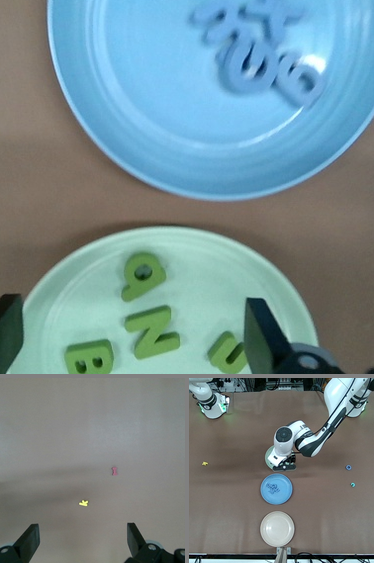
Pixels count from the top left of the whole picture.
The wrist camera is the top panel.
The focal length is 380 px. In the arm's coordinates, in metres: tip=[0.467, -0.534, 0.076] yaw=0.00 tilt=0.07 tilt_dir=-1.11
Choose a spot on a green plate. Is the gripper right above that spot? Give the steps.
Green plate: at (235, 271)
Going straight down, the gripper lands at: (138, 258)
Offset right in the image ~ 0.060 m
Offset up in the image ~ -0.011 m
Image right, in the arm's axes = (cos(yaw), sin(yaw)) = (cos(0.00), sin(0.00)) = (1.000, 0.000)
Image up, in the arm's axes = (-sin(yaw), cos(yaw)) = (0.000, 1.000)
Move = offset right * image right + offset up * image up = 0.060 * (1.000, 0.000) + (-0.011) * (0.000, 1.000) = (0.060, -0.011) m
Target = tip + move = (0.467, -0.534) + (0.060, -0.011) = (0.527, -0.545) m
Distance to move = sqrt(0.060**2 + (-0.011)**2) = 0.061 m
Lined up (within 0.02 m)? 0.061 >= 0.02, so no
